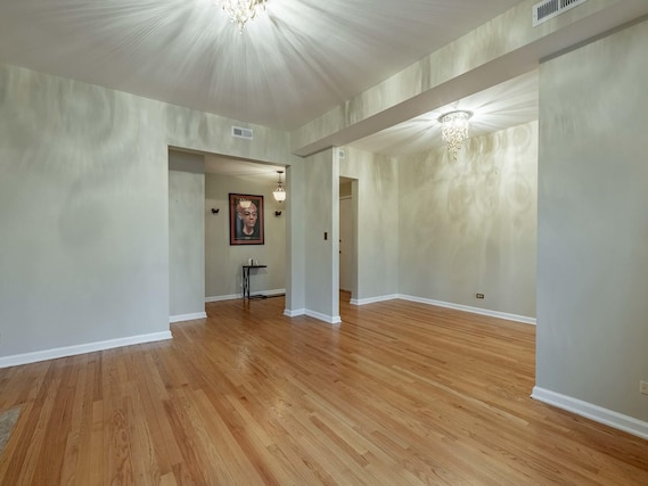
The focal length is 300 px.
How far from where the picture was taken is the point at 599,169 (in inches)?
79.3

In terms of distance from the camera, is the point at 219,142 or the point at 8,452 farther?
the point at 219,142

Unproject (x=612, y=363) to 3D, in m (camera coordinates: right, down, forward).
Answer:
(1.90, 0.80, 1.96)

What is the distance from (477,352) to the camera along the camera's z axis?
330 centimetres

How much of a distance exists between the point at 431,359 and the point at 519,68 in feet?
9.03

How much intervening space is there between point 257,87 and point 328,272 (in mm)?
2661

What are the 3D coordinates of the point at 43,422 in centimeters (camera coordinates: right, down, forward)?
(-189, 122, 211)

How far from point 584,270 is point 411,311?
10.8 ft

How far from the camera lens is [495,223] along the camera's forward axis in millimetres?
4830

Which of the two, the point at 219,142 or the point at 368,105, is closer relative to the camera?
the point at 368,105

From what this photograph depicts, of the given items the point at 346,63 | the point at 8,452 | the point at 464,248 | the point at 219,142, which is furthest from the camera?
the point at 464,248

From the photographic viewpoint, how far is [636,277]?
1.88 metres

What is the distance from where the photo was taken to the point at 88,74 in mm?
3219

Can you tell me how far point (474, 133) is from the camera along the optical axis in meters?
4.89

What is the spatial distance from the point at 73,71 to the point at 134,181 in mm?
1180

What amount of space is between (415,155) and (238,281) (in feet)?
15.0

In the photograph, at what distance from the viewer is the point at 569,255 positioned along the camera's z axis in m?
2.15

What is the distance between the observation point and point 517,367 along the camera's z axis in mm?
2901

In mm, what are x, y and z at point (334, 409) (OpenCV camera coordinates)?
(77, 1213, 2219)

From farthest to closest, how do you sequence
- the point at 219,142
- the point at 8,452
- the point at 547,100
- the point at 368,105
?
1. the point at 219,142
2. the point at 368,105
3. the point at 547,100
4. the point at 8,452

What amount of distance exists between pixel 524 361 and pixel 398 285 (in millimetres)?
3410

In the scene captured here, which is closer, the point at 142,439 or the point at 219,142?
the point at 142,439

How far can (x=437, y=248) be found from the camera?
564cm
